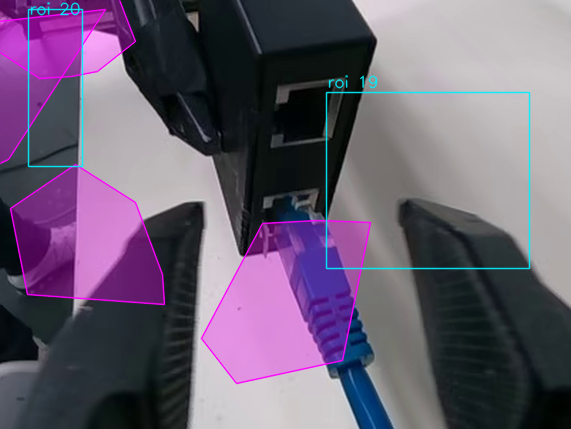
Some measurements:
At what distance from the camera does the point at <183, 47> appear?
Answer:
Approximately 0.115 m.
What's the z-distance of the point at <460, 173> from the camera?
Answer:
Its depth is about 0.210 m.
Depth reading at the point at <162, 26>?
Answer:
Maybe 0.116 m.
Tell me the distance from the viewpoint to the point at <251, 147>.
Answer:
It's 0.102 m away.
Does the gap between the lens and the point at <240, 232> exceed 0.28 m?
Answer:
No.
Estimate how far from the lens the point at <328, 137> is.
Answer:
Roughly 0.104 m.
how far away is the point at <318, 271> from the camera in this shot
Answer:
Roughly 0.114 m.
